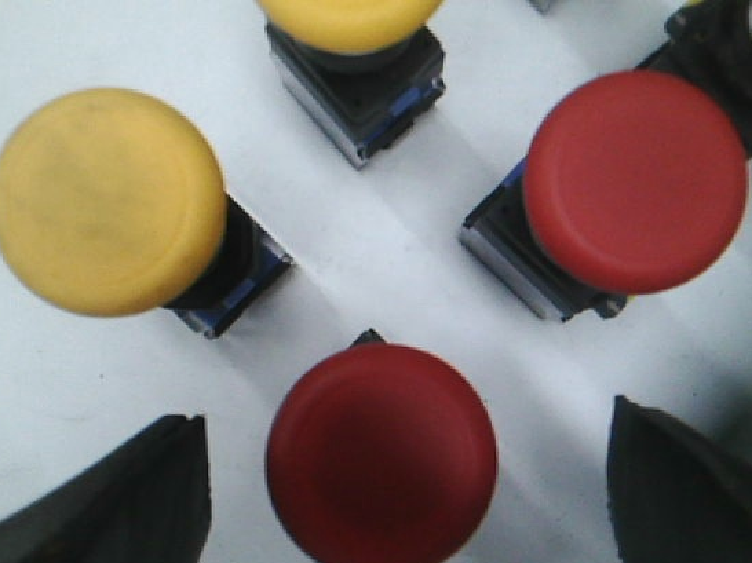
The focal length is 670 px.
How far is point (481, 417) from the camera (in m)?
0.11
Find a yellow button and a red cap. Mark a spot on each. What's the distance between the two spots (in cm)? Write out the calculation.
Yellow button: pixel (108, 193), depth ≈ 11.1 cm
Red cap: pixel (634, 179), depth ≈ 11.4 cm
Difference in the image plane ≈ 8.7 cm
Depth difference = 11.4 − 11.1 = 0.3 cm
Straight-line distance = √(difference in the image plane² + depth difference²) = √(8.7² + 0.3²) = 8.7 cm
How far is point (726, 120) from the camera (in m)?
0.12
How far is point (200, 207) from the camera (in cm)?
11.2
